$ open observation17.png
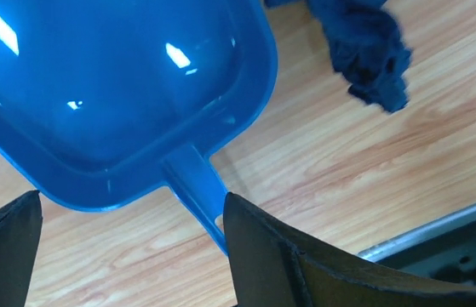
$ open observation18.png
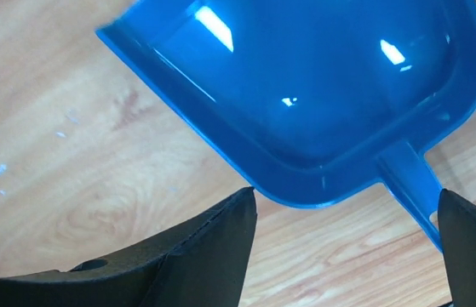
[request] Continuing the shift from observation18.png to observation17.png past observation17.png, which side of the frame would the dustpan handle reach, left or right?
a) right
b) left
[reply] b)
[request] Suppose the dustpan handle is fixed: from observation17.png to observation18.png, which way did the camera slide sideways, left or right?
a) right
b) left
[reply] b)
